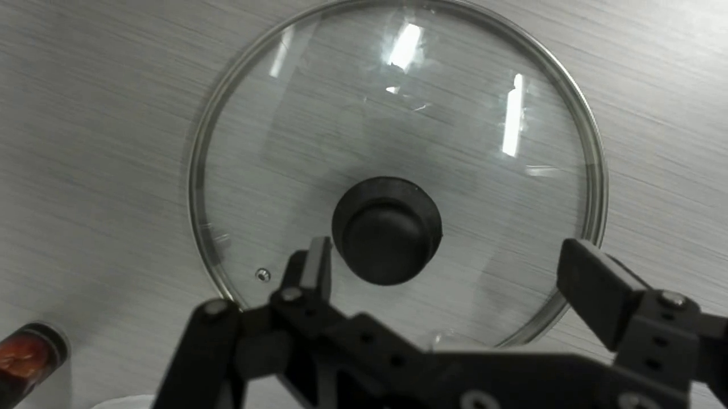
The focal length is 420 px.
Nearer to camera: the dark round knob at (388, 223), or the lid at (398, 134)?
The dark round knob is closest.
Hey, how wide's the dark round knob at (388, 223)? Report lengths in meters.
Around 0.056 meters, I'd say.
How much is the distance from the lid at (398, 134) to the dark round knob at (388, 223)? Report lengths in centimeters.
roughly 6.7 centimeters
